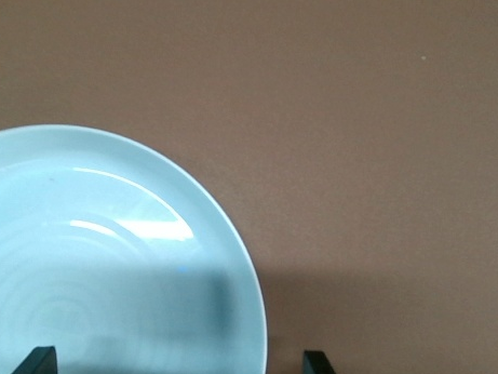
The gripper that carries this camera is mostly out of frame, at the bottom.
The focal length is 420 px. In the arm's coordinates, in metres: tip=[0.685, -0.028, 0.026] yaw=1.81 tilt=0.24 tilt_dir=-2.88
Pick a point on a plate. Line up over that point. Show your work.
Plate: at (58, 293)
Spot straight below the gripper: (187, 347)
Offset right in the image ≈ -0.059 m
Offset up in the image ≈ 0.025 m
Image right, in the arm's axes = (cos(yaw), sin(yaw)) = (cos(1.81), sin(1.81)) = (-0.237, 0.972)
Image up, in the arm's axes = (-sin(yaw), cos(yaw)) = (-0.972, -0.237)
Move = offset right * image right + offset up * image up = -0.059 * (-0.237, 0.972) + 0.025 * (-0.972, -0.237) = (-0.010, -0.063) m
Target = tip + move = (0.685, -0.028) + (-0.010, -0.063) = (0.675, -0.091) m
Length of the move = sqrt((-0.010)^2 + (-0.063)^2) = 0.064 m
Already lined up (within 0.02 m)? 0.064 >= 0.02, so no
